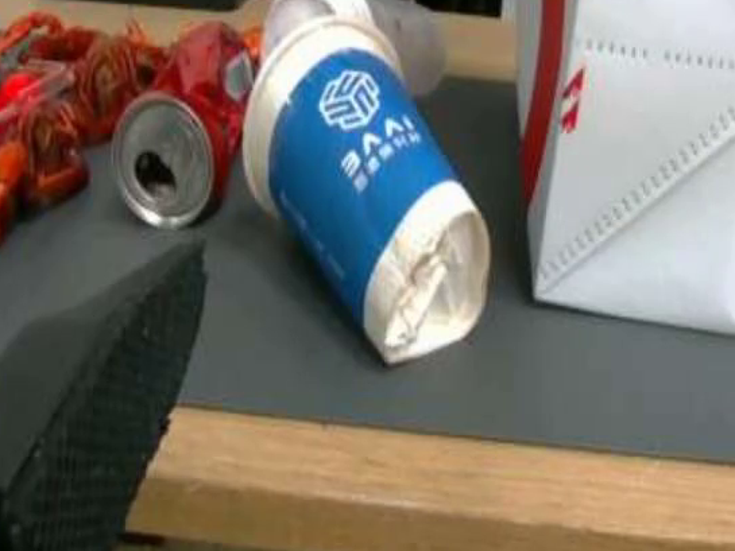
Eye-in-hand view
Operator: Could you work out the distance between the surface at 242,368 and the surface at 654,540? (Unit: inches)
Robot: about 6.4in
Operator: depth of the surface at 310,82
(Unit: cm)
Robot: about 30.4cm
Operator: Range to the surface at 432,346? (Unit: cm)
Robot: about 28.1cm
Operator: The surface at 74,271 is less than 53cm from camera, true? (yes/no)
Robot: yes
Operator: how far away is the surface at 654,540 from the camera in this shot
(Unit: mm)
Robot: about 207mm
